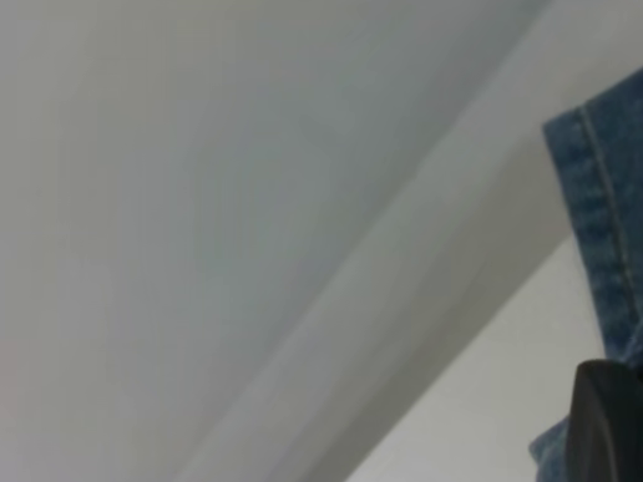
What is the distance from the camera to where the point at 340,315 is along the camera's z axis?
14.12 inches

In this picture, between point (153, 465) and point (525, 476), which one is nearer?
point (525, 476)

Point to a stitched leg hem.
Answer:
[592,201]

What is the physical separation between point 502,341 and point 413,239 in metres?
0.07

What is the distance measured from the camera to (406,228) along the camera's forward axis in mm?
345

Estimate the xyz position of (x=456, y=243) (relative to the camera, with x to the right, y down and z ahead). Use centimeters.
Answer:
(5.8, 0.1, 32.8)

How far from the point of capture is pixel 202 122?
1.057 feet

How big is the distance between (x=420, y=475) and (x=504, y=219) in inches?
4.32

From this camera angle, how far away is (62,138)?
309 mm

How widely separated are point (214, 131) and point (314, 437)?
144mm

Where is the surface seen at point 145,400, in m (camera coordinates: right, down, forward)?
(-0.088, 0.080, 0.385)

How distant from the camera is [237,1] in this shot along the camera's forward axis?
0.990 ft

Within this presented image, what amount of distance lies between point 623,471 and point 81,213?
0.28 m

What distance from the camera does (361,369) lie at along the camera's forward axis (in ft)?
1.12

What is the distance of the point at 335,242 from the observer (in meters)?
0.36

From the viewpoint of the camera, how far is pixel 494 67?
1.111 feet
